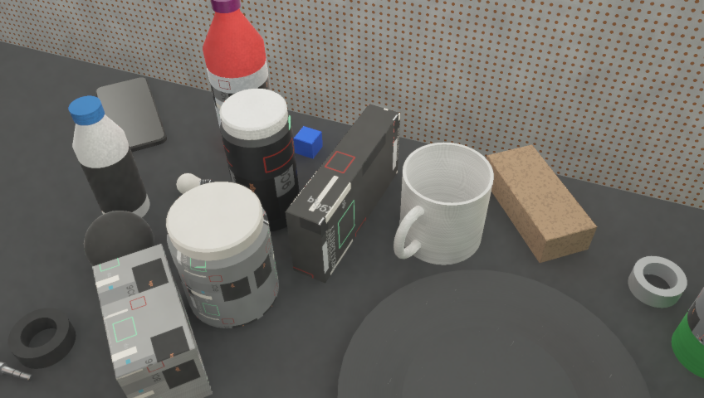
Work out whether the box at pixel (x=343, y=193) or the spot at (x=115, y=47) is the more distant one.
spot at (x=115, y=47)
If you measured straight from the spot at (x=584, y=35) to the jar at pixel (x=261, y=149) with a ruler, what would you get, in cm? Just the number.
61.0
the depth at the bottle at pixel (x=106, y=159), in cm? Just the number.
62.5
